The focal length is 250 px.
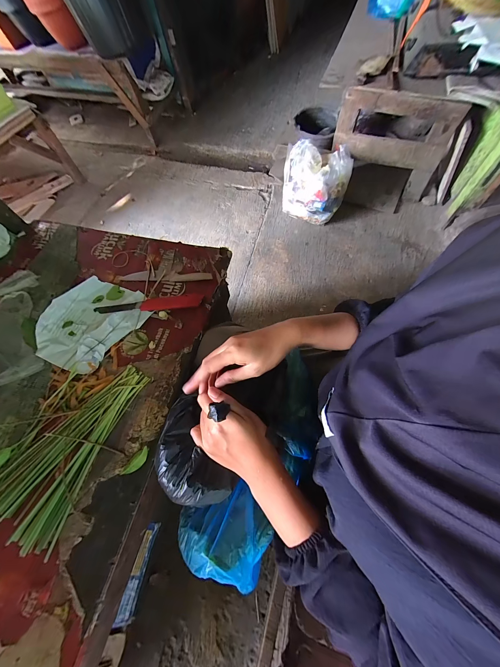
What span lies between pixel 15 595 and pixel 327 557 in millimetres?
463

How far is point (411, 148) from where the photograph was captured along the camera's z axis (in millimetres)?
1178

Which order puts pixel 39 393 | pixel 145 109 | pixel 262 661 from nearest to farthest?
pixel 39 393 → pixel 262 661 → pixel 145 109

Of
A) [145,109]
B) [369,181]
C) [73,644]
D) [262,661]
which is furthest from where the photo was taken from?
[145,109]

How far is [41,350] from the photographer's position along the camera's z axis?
1.696ft

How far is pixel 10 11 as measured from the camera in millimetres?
1475

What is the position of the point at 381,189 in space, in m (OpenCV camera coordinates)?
(0.753, -0.827, 1.421)

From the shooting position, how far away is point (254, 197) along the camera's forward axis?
158.6 cm

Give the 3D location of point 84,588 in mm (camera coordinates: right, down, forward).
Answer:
(-245, 377, 365)

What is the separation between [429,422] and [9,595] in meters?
0.61

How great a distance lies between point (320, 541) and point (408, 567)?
0.457ft

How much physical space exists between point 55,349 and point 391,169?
1.77 meters

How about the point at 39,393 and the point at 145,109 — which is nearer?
the point at 39,393

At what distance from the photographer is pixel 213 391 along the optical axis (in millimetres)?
335

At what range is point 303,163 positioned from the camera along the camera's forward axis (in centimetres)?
124.8

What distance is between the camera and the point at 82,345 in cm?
49.8

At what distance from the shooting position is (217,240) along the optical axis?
1479 mm

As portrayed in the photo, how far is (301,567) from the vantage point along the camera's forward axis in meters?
0.28

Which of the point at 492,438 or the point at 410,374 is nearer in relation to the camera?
the point at 492,438

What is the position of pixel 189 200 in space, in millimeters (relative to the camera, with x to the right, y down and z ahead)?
(-394, -866, 1611)

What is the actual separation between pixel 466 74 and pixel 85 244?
149.7 cm

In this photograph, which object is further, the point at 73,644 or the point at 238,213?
the point at 238,213

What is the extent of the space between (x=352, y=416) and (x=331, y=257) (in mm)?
1259
